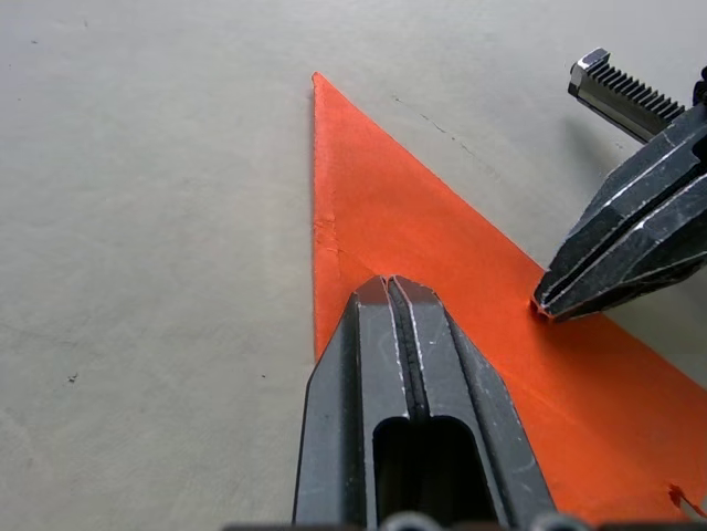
Input: Measure the straight-line distance from point (117, 80) to point (363, 205). In centimeters, please.
Output: 7.1 cm
Input: Point (505, 274) from point (414, 302), distance, in centimeters?
Output: 4.3 cm
Input: Which is closer to where the photo was taken from, point (589, 96) or point (239, 197)?
Output: Point (239, 197)
Input: Let me know the depth of point (46, 29). In centimeters, please.
Output: 11.2 cm
Input: Point (414, 302) and point (505, 274): which one is nearer to the camera?
Output: Point (414, 302)
Input: Find the distance between point (117, 80) and the camera. In centimeters, please.
Output: 11.1 cm
Input: Need depth of point (363, 205) from the camera. In centimeters, please.
Output: 11.2 cm
